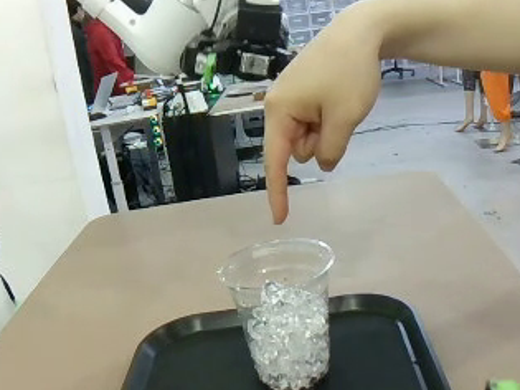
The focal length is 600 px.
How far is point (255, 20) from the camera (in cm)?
63.7
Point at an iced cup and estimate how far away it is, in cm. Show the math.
Position in the image: (286, 318)
Endpoints: (266, 241), (321, 378)
Apparent size = √((321 − 266)² + (378 − 241)²) = 148 px
Actual size ≈ 11.5 cm
Depth = focal length × actual size / apparent size = 600 × 11.5 / 148 = 46.6 cm
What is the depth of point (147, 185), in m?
3.696
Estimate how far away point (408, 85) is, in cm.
643.1
